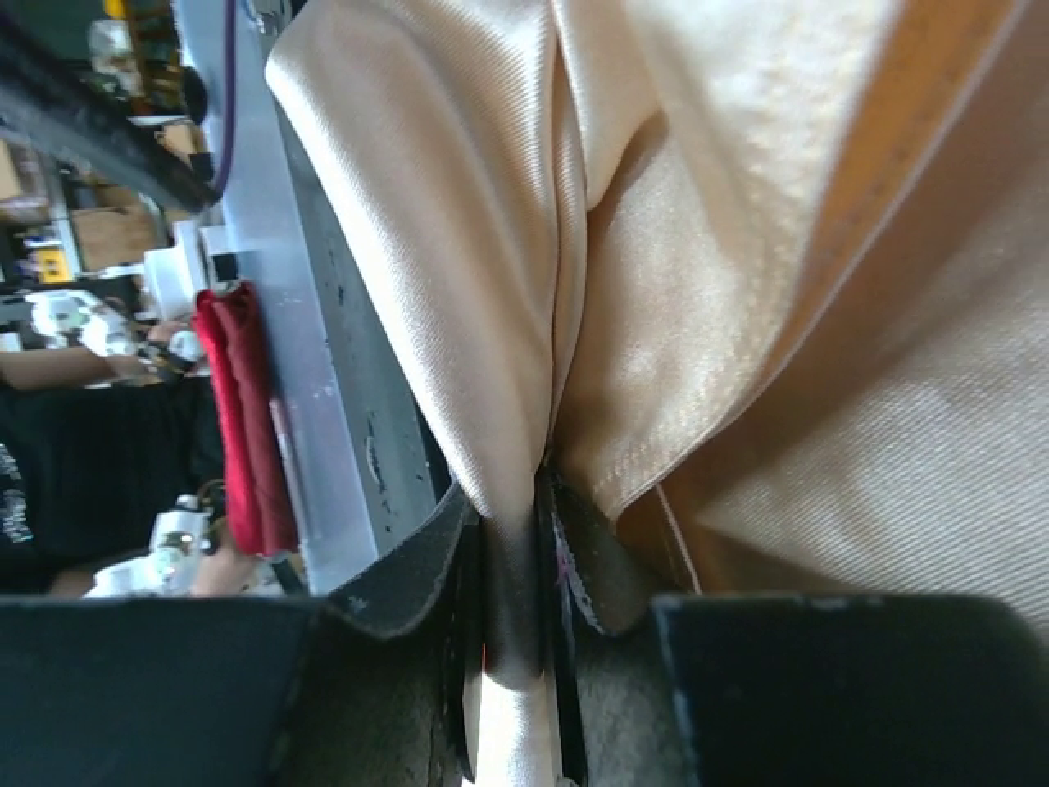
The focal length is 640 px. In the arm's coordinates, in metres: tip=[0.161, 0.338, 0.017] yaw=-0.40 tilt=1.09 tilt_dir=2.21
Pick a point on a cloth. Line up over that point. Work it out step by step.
Cloth: pixel (738, 245)
Spot straight below the gripper: (547, 474)
Offset right in the image ≈ 0.055 m
Offset up in the image ≈ 0.062 m
Image right, in the arm's axes = (cos(yaw), sin(yaw)) = (cos(-0.40), sin(-0.40)) = (0.921, -0.389)
Image up, in the arm's axes = (-sin(yaw), cos(yaw)) = (0.389, 0.921)
Move = offset right · image right + offset up · image up = 0.055 · (0.921, -0.389) + 0.062 · (0.389, 0.921) = (0.075, 0.036) m
New position = tip + move = (0.161, 0.338) + (0.075, 0.036) = (0.236, 0.374) m
Length of the move = √(0.075² + 0.036²) = 0.083 m
Lined up before moving (within 0.02 m)? 0.083 ≥ 0.02, so no
